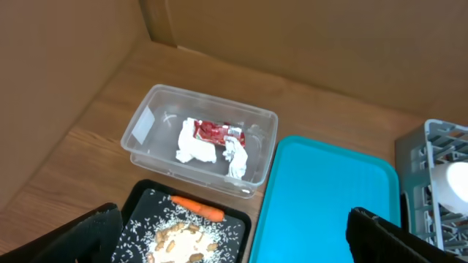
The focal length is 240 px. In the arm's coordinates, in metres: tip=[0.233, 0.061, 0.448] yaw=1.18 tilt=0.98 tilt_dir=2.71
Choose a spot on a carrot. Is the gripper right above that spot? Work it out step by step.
Carrot: pixel (208, 212)
Going straight down, the gripper lands at: (219, 258)
Offset right in the picture ≈ -0.027 m
Offset up in the picture ≈ 0.087 m
Picture right, in the arm's axes = (cos(yaw), sin(yaw)) = (cos(1.18), sin(1.18)) = (0.381, 0.925)
Picture up, in the arm's axes = (-sin(yaw), cos(yaw)) = (-0.925, 0.381)
Move = offset right * picture right + offset up * picture up = -0.027 * (0.381, 0.925) + 0.087 * (-0.925, 0.381) = (-0.091, 0.008) m
New position = tip + move = (0.233, 0.061) + (-0.091, 0.008) = (0.142, 0.069) m
Distance to move = sqrt((-0.091)^2 + 0.008^2) = 0.091 m
Lined up (within 0.02 m)? 0.091 >= 0.02, so no
